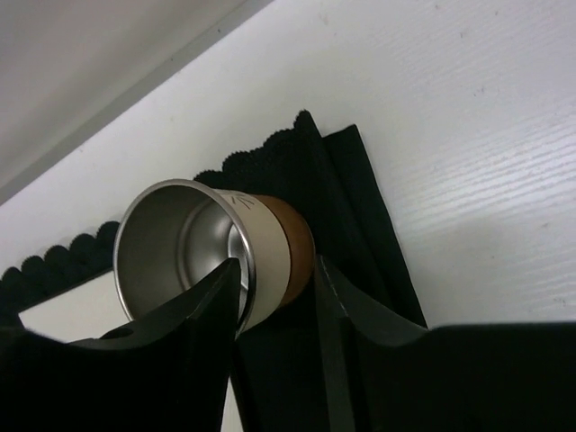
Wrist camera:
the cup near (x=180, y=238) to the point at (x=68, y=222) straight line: 20 centimeters.
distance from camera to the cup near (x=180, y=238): 19 centimeters.
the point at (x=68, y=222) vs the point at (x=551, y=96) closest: The point at (x=551, y=96).
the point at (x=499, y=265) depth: 17 centimeters.
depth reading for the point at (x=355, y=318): 8 centimeters.
